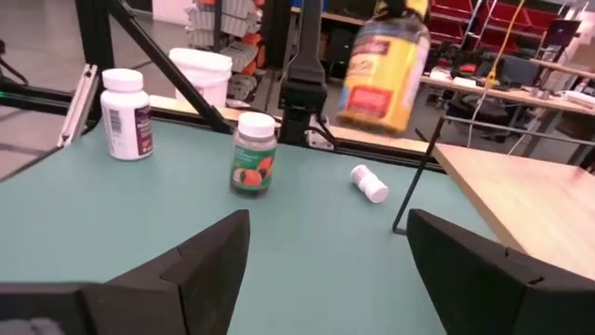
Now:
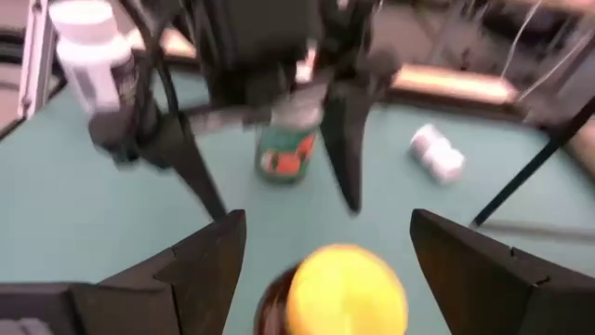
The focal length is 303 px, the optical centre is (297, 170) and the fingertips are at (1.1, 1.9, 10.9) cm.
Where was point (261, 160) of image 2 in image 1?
[233, 177]
